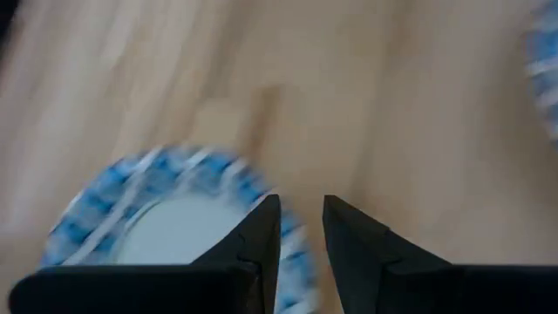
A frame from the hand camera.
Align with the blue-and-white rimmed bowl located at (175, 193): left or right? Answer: The answer is left.
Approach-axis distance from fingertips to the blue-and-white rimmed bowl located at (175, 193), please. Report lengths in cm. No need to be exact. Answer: 10 cm more.
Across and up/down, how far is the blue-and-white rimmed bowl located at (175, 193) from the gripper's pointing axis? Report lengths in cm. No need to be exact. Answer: It's 9 cm to the left and 4 cm down.
